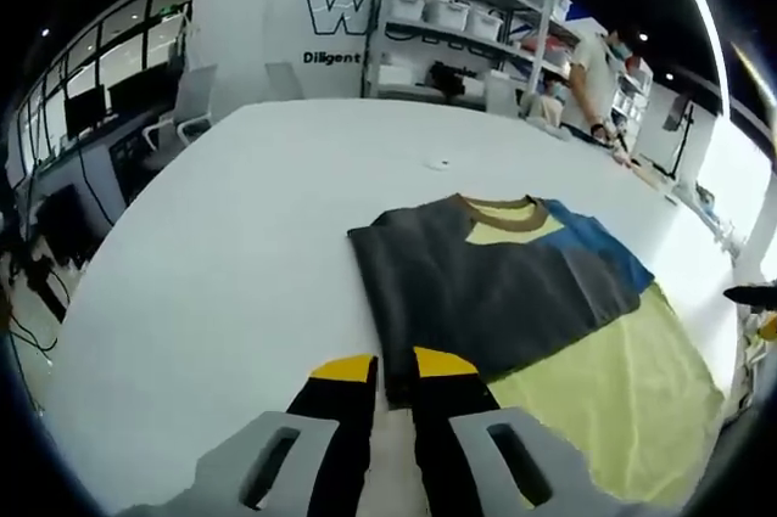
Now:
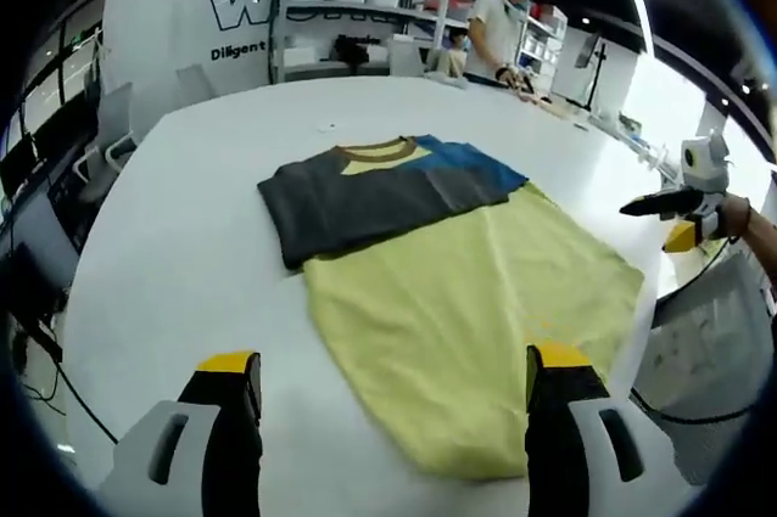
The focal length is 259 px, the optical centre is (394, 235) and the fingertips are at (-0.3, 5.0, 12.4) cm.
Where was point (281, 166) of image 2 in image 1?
[386, 211]
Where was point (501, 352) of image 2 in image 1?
out of view
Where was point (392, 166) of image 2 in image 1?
[526, 240]
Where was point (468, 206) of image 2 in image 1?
[609, 315]
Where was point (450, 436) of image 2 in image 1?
out of view
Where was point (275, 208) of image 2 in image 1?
[376, 281]
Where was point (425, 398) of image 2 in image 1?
out of view
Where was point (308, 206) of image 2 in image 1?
[424, 281]
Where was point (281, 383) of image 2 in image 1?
out of view
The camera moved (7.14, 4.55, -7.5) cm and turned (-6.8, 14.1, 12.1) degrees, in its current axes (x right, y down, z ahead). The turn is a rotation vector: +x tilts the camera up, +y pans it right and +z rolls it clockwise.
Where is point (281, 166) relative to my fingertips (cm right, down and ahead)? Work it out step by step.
Same point in image 1: (386, 211)
Lens distortion: too large to triangulate
Depth ≈ 29.9 cm
Right of the camera ≈ -14.3 cm
Down from the camera ≈ -8.8 cm
From the fingertips = (right, down, depth) − fingertips = (-14.3, -8.8, 29.9) − (-0.3, 5.0, 12.4) = (-14.0, -13.8, 17.5) cm
Is that point where the fingertips would close? no
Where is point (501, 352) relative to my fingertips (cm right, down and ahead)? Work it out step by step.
Same point in image 1: out of view, so can't triangulate
Depth ≈ 16.6 cm
Right of the camera ≈ 7.9 cm
Down from the camera ≈ 8.7 cm
From the fingertips = (right, down, depth) − fingertips = (7.9, 8.7, 16.6) − (-0.3, 5.0, 12.4) = (8.2, 3.7, 4.2) cm
Is that point where the fingertips would close? no
